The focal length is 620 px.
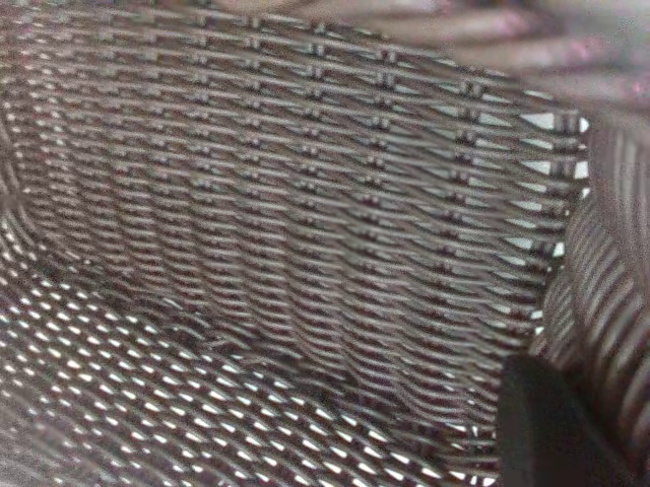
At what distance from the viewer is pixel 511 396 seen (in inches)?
4.52

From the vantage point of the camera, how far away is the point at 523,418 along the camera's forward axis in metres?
0.103

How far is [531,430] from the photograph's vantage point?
9.7 centimetres

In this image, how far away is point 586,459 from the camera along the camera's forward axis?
8.8 centimetres

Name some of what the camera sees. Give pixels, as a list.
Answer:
- basket weave (285, 233)
